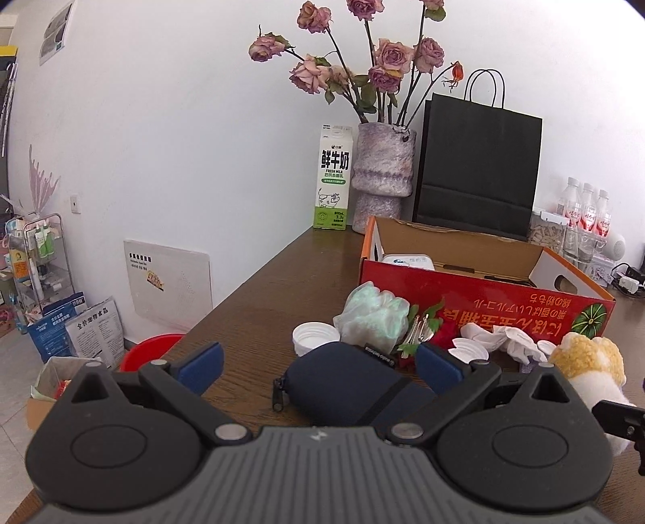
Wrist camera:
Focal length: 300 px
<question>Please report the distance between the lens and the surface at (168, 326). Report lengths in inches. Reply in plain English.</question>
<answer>The distance between the lens and the surface at (168, 326) is 41.6 inches.</answer>
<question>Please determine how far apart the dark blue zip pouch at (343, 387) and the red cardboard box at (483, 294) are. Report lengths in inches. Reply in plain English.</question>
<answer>The direct distance between the dark blue zip pouch at (343, 387) and the red cardboard box at (483, 294) works out to 6.8 inches.</answer>
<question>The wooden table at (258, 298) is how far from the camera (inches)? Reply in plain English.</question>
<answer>Seen from the camera, the wooden table at (258, 298) lies at a depth of 13.6 inches.</answer>
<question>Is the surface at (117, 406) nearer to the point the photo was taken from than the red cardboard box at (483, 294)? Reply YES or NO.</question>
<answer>YES</answer>
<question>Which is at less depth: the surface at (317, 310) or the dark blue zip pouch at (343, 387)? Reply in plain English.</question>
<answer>Between the surface at (317, 310) and the dark blue zip pouch at (343, 387), the one that comes first in depth is the dark blue zip pouch at (343, 387).</answer>
